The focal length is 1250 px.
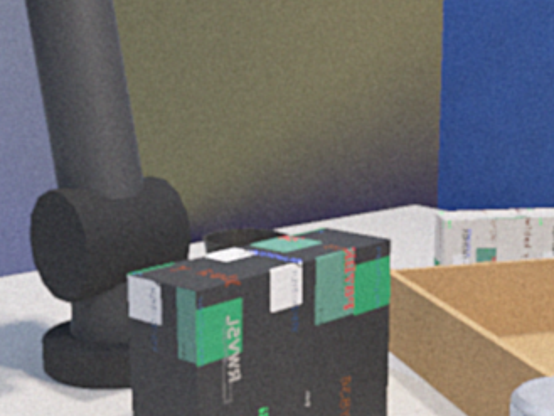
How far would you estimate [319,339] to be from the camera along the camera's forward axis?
849 mm

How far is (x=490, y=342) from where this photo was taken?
944 millimetres

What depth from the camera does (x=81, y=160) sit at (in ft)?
3.475

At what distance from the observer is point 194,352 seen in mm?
763
